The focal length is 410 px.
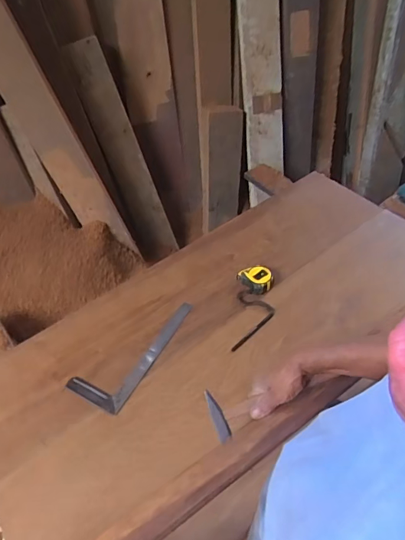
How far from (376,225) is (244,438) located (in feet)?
2.392

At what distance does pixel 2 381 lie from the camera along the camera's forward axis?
0.846 m

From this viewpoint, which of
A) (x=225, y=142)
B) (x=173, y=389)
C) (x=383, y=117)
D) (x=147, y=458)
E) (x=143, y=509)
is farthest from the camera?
(x=383, y=117)

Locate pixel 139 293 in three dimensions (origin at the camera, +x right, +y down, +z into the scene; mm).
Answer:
(-152, 56, 969)

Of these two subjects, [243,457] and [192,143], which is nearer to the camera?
[243,457]

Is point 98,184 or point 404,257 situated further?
point 98,184

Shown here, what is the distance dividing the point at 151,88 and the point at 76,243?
53.3 centimetres

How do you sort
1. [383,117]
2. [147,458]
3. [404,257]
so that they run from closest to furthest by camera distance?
1. [147,458]
2. [404,257]
3. [383,117]

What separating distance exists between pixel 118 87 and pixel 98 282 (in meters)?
0.591

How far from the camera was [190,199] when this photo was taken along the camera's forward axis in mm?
1486

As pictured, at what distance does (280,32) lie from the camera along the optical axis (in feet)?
4.027

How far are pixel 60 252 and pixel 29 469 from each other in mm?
622

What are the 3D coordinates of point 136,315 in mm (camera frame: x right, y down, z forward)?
(-153, 105, 933)

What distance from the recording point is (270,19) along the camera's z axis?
3.933ft

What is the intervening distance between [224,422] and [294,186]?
2.503 feet

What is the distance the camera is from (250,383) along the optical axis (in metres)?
0.813

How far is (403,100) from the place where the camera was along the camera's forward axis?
4.955ft

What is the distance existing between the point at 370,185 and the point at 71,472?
1475mm

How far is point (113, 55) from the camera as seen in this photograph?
3.937 feet

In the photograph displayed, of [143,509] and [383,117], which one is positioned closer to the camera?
[143,509]

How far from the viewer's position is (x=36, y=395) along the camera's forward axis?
2.691 feet

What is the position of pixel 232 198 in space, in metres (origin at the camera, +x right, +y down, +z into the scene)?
(0.108, -0.256, 1.445)

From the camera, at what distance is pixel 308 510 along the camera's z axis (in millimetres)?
354
